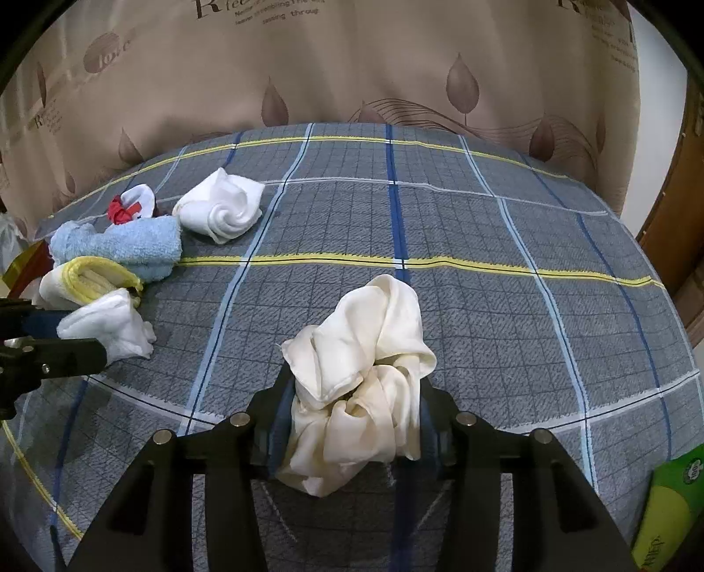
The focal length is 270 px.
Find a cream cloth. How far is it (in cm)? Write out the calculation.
Location: (368, 348)
Opposite edges: (295, 383), (419, 387)
Apparent size = √((419 − 295)² + (387 − 383)²) = 124 px
Real size ≈ 4.4 cm
Distance from the camera = focal length × real size ÷ apparent size = 270 × 4.4 ÷ 124 = 9.6 cm
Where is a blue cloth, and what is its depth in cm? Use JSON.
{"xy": [145, 245], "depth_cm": 14.3}
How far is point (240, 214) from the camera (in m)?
0.181
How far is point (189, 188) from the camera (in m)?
0.262
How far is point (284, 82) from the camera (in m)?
0.271
